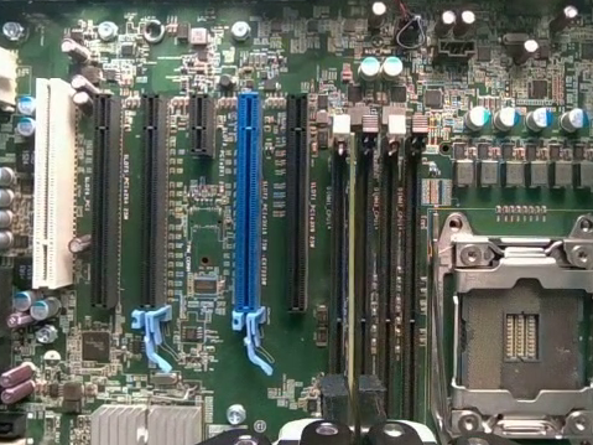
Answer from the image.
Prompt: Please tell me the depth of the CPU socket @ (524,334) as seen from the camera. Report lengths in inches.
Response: 8.0 in

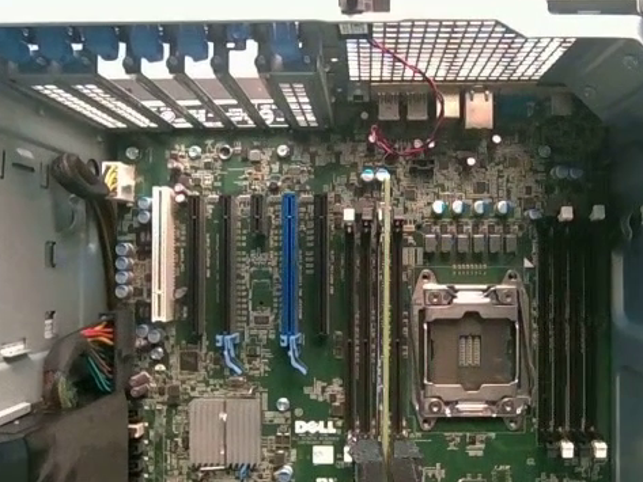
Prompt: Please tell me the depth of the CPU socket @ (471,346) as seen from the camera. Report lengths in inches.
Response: 13.3 in

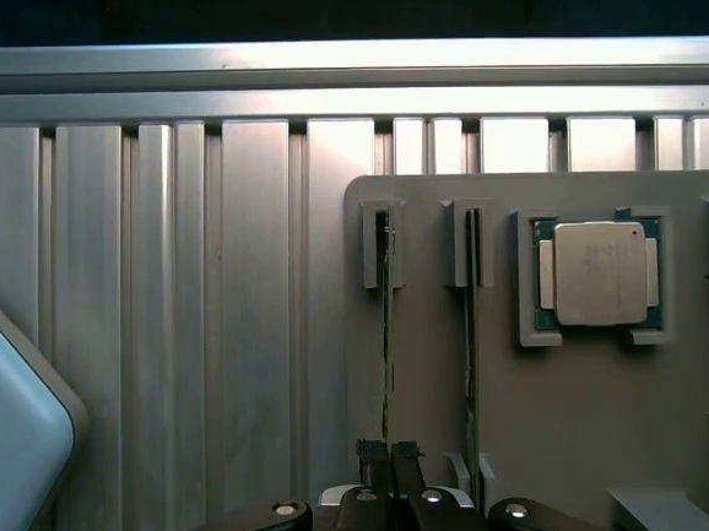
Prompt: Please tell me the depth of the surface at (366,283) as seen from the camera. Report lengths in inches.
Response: 7.5 in

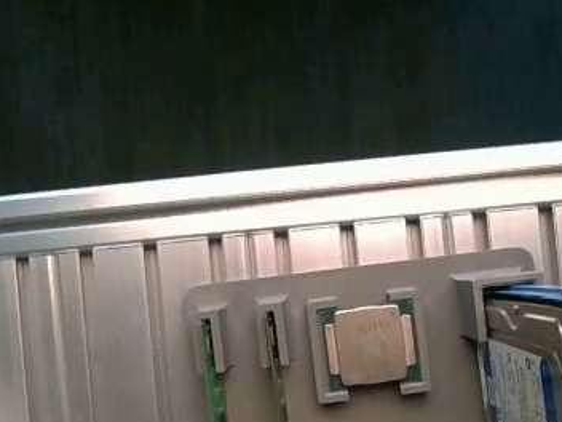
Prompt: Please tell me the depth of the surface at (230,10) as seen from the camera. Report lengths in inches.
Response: 51.6 in

